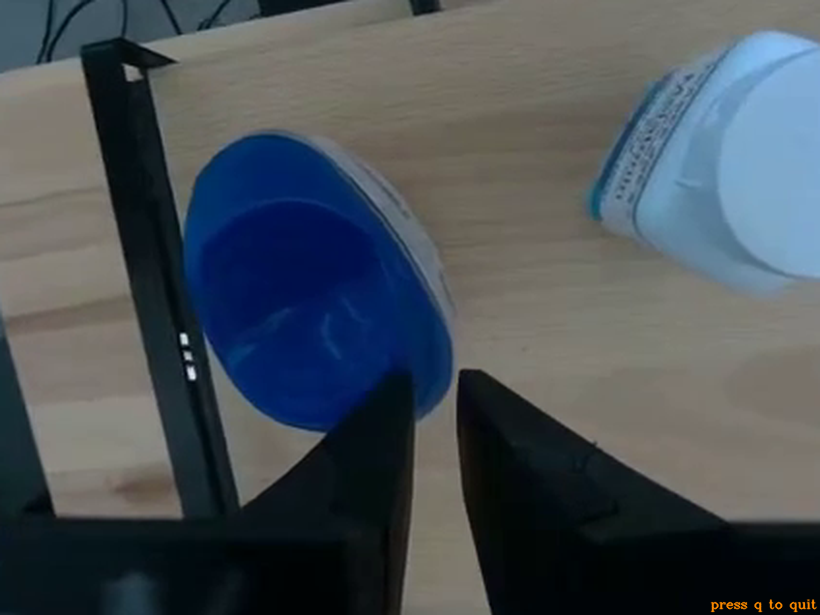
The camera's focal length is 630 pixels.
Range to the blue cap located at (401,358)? 11.6 cm from the camera.
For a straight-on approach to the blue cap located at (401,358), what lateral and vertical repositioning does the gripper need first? Needs 0.7 cm to the left and 0.5 cm up to point at the blue cap located at (401,358).
